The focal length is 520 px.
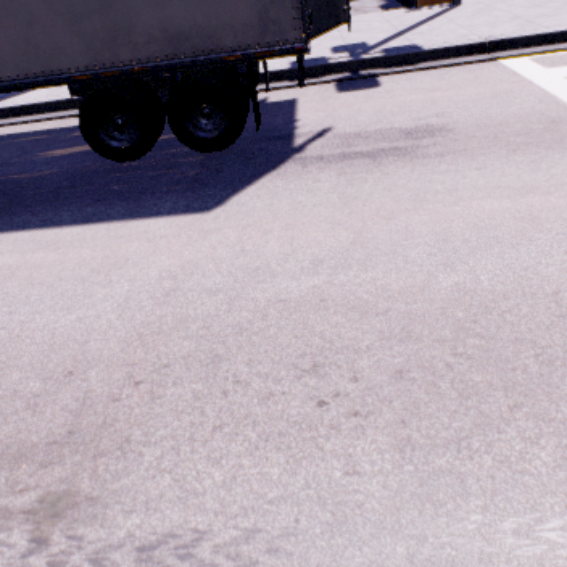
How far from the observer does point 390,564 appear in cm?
248

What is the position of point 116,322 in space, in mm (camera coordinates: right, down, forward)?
(-1359, 303, 4232)

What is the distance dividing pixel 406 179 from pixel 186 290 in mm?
2786

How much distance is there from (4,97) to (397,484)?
1164 centimetres

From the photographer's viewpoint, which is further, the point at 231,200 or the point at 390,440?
the point at 231,200

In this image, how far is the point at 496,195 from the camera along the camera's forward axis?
5.10 m

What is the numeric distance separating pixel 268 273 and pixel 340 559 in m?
2.46

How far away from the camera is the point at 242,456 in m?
3.05

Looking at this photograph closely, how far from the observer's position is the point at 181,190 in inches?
245

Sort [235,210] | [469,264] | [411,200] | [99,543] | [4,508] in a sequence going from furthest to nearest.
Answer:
[235,210]
[411,200]
[469,264]
[4,508]
[99,543]

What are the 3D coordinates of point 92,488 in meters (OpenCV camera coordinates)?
(-1.08, 1.14, 3.01)

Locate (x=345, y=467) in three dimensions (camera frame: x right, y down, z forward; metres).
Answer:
(0.34, 0.99, 2.91)

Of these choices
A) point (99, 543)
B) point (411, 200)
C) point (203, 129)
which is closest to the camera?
point (99, 543)

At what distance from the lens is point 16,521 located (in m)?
2.91

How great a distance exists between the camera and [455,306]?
3.85 meters

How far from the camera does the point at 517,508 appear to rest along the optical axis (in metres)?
2.61

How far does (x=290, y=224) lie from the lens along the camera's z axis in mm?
5174

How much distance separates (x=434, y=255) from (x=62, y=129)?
7.55 m

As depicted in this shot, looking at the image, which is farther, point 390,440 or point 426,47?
point 426,47

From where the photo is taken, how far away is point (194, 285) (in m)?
4.52

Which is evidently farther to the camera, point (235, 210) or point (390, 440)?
point (235, 210)

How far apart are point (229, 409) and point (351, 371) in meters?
0.83

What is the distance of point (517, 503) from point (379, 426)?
79 cm
